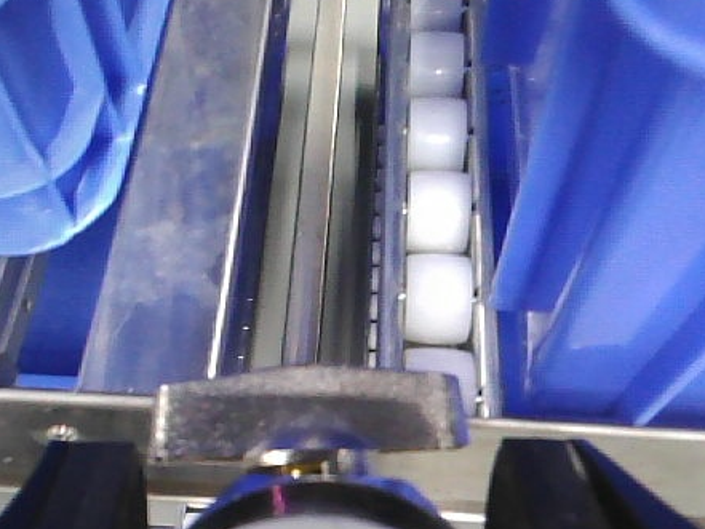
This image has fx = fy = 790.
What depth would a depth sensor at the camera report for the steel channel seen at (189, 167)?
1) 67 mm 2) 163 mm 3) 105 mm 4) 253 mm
4
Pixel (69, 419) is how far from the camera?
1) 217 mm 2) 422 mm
1
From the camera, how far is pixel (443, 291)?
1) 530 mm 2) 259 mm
2
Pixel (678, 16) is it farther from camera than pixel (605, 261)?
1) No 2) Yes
1
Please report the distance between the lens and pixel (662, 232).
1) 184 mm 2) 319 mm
1
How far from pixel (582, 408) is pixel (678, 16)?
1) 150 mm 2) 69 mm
1
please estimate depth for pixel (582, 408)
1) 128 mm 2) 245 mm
2
